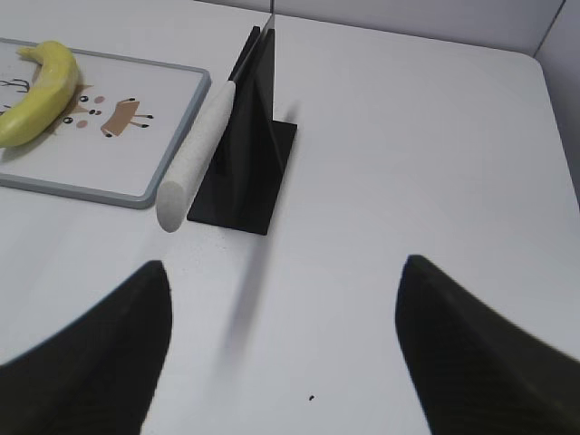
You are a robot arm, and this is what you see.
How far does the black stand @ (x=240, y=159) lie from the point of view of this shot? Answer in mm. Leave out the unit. 381
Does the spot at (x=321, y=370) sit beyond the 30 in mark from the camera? No
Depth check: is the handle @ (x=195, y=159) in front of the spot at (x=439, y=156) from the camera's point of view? Yes
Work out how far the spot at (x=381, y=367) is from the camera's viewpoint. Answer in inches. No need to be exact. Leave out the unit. 14
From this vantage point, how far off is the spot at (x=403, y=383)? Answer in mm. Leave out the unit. 339
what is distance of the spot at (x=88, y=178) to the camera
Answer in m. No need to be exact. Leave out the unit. 0.44
